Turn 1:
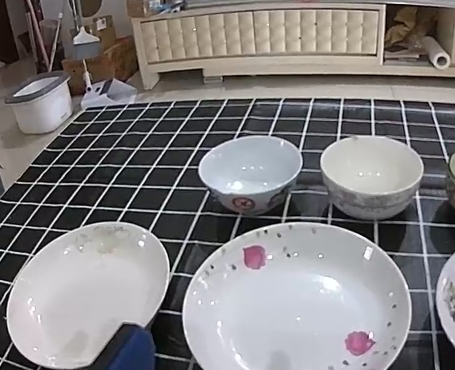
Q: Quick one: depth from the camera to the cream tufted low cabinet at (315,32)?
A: approx. 1.652 m
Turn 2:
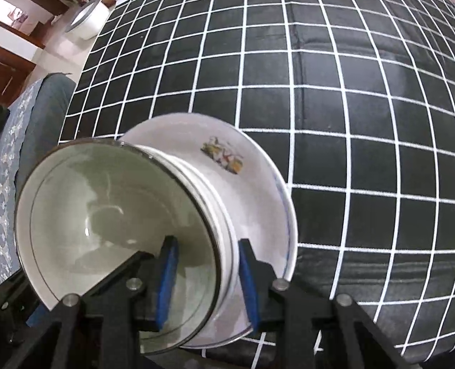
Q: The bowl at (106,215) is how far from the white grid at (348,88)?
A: approx. 0.223 m
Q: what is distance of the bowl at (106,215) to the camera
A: approx. 0.123 m
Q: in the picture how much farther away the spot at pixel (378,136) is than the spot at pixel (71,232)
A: approx. 0.040 m
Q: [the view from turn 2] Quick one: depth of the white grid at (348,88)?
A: approx. 0.165 m
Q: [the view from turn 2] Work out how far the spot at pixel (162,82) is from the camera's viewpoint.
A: approx. 0.225 m
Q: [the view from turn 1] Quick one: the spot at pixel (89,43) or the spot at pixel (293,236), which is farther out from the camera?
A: the spot at pixel (89,43)
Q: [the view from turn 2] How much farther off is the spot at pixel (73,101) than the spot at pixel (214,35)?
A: approx. 0.069 m
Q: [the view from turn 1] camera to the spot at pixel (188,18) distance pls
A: approx. 1.728 m
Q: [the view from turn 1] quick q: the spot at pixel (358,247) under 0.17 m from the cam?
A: no
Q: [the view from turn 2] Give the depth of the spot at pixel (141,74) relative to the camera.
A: approx. 0.239 m
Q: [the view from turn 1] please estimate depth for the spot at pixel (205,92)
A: approx. 1.838 m
